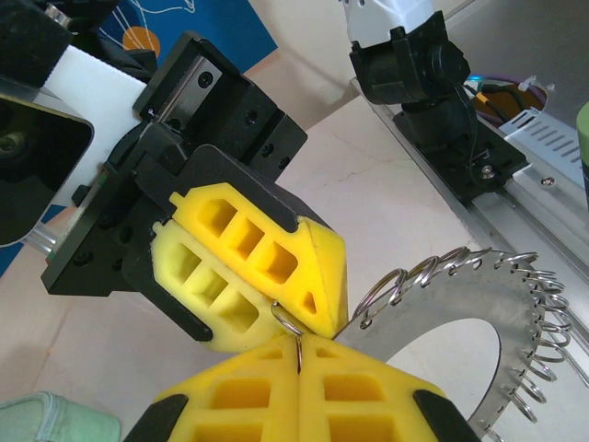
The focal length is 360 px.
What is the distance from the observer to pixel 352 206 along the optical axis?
1.434 ft

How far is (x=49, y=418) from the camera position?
1.174 feet

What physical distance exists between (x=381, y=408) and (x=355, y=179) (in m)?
0.423

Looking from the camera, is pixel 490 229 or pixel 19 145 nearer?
pixel 19 145

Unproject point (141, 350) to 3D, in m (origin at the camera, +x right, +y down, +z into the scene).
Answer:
(-0.213, 0.180, 0.497)

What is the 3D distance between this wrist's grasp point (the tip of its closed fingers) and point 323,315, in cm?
1.4

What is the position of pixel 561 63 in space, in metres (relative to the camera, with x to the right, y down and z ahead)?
(0.292, -0.171, 0.392)

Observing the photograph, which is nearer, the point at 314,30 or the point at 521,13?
the point at 521,13

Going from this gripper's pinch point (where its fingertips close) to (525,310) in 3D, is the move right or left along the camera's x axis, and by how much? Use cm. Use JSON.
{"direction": "right", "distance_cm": 8.4}

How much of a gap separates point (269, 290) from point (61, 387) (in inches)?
24.38

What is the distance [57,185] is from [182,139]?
38 millimetres

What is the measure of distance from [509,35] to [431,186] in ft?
0.893

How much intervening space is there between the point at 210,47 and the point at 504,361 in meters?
0.166

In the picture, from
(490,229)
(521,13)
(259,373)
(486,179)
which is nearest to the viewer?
(259,373)

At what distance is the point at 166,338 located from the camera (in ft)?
1.578

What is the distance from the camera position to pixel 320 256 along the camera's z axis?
10.5 cm

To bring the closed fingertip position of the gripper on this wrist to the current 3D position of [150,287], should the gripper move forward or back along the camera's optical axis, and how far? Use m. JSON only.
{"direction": "forward", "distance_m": 0.020}

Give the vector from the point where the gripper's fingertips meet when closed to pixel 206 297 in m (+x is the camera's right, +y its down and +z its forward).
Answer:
(-0.029, -0.011, 0.020)

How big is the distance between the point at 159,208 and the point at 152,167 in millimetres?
13

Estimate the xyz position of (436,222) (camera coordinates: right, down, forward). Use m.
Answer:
(0.138, 0.002, 0.352)

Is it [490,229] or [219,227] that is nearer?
[219,227]

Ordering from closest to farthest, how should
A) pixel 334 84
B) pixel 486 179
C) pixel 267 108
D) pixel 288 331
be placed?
pixel 288 331, pixel 267 108, pixel 486 179, pixel 334 84

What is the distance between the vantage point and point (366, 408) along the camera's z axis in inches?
2.38

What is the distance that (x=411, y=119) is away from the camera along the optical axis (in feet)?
1.249

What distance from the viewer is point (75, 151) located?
96 millimetres

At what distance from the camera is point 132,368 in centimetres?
48.1

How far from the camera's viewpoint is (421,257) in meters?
0.336
